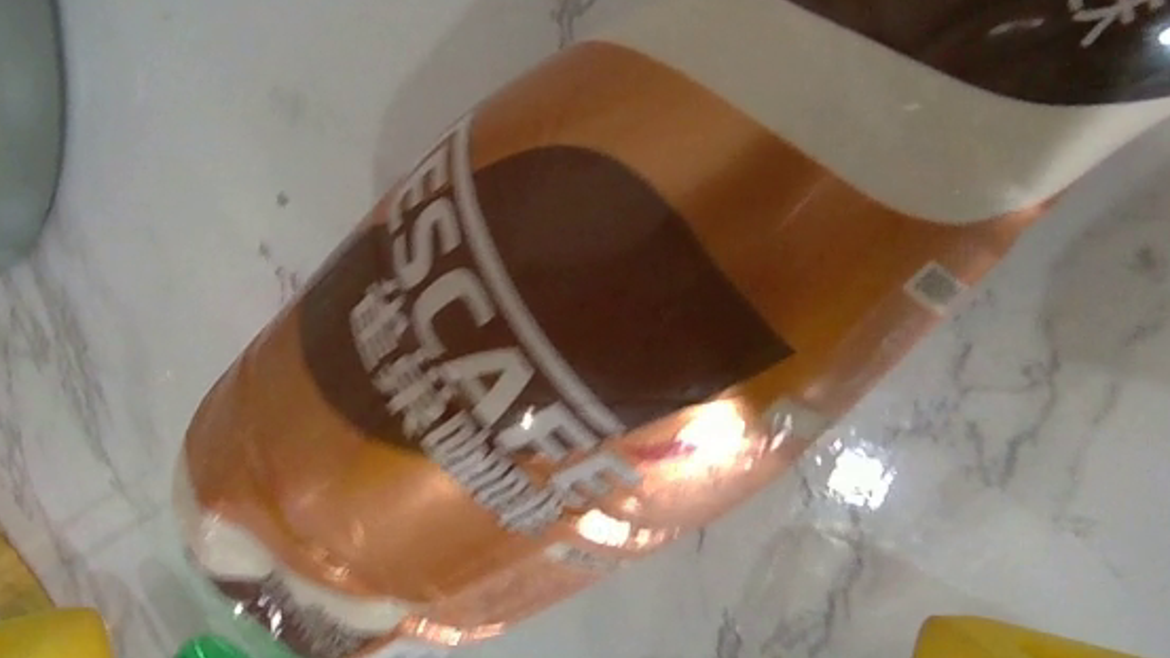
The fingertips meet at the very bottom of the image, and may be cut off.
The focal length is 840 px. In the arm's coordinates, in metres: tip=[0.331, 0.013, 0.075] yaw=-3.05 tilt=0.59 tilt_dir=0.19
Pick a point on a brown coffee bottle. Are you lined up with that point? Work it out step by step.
Brown coffee bottle: pixel (614, 288)
Spot straight below the gripper: (539, 623)
Error right in the picture ≈ 0.006 m
Error up in the picture ≈ 0.043 m
Picture right, in the arm's axes = (cos(yaw), sin(yaw)) = (cos(-3.05), sin(-3.05)) = (-0.996, -0.091)
Picture up, in the arm's axes = (-sin(yaw), cos(yaw)) = (0.091, -0.996)
Move = error right × picture right + error up × picture up = 0.006 × (-0.996, -0.091) + 0.043 × (0.091, -0.996) = (-0.002, -0.043) m
New position = tip + move = (0.331, 0.013) + (-0.002, -0.043) = (0.329, -0.030) m
Length of the move = √((-0.002)² + (-0.043)²) = 0.043 m
Lined up (within 0.02 m)? 0.043 ≥ 0.02, so no
